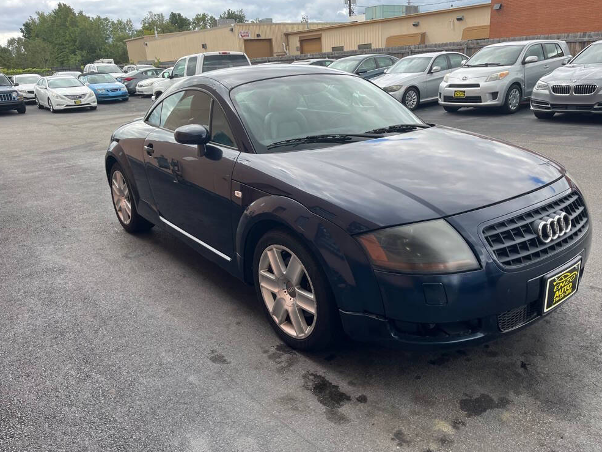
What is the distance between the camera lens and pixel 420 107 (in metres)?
15.6

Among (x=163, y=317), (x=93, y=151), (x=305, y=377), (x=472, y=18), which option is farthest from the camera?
(x=472, y=18)

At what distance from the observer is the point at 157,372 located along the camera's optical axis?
3064 mm

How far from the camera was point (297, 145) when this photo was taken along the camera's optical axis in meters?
3.47

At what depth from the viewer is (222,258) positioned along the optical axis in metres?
3.71

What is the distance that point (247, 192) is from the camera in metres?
3.26

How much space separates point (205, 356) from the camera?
3.21m

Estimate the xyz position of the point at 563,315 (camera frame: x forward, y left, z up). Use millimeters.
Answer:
(3432, -1656, -566)

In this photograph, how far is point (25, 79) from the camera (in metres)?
28.0

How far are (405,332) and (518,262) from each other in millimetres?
624

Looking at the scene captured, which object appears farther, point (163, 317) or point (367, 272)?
point (163, 317)

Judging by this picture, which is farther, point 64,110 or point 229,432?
point 64,110

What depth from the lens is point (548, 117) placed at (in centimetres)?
1193

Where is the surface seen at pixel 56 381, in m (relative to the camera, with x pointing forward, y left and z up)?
(3.02, 1.36, -0.86)

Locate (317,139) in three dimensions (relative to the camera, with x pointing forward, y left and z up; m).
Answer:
(3.57, -0.11, 0.57)

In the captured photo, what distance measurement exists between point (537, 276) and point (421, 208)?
65cm

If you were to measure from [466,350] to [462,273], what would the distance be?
87 cm

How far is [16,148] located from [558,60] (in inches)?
527

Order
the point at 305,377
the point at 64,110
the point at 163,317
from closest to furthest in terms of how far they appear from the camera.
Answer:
the point at 305,377
the point at 163,317
the point at 64,110

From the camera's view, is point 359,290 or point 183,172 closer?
point 359,290

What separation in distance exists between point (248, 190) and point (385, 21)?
33.7 metres

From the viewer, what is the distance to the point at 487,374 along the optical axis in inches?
114

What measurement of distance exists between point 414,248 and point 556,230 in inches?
31.5
